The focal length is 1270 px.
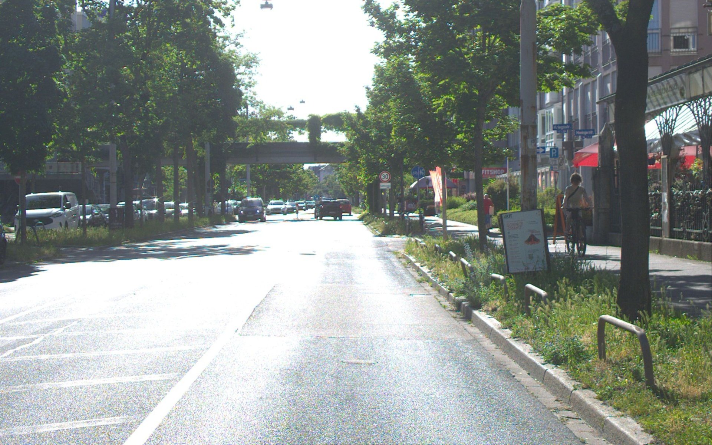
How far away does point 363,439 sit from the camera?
8.42 m

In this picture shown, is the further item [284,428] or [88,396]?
[88,396]

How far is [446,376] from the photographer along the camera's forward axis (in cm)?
1161

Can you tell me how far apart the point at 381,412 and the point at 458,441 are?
3.69ft

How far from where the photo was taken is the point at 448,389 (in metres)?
10.6

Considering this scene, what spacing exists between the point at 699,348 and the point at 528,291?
6725 mm

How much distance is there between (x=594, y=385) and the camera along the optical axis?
382 inches

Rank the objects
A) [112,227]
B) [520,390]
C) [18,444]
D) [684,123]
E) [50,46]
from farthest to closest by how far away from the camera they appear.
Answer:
1. [112,227]
2. [50,46]
3. [684,123]
4. [520,390]
5. [18,444]

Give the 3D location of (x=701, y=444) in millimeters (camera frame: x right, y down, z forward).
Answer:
(1954, 1263, 7145)

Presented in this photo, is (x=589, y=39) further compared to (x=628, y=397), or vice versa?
(x=589, y=39)

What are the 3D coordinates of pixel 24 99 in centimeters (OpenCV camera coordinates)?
(-931, -331, 3591)

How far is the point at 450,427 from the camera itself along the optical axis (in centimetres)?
891

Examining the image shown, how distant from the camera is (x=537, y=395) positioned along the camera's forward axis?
10.4 metres

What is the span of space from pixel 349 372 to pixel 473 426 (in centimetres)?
288

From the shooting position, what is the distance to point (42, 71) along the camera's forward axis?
3586cm

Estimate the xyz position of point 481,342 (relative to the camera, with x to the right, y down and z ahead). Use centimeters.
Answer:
(145, 140, 1443)

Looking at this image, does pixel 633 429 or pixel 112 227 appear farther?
pixel 112 227

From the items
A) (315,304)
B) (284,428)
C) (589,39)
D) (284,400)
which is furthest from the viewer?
(589,39)

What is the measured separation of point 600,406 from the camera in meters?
9.09

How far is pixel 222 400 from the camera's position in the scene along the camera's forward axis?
992 centimetres

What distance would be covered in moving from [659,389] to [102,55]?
44779mm

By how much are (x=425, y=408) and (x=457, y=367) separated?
2696mm

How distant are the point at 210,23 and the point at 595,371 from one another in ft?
147
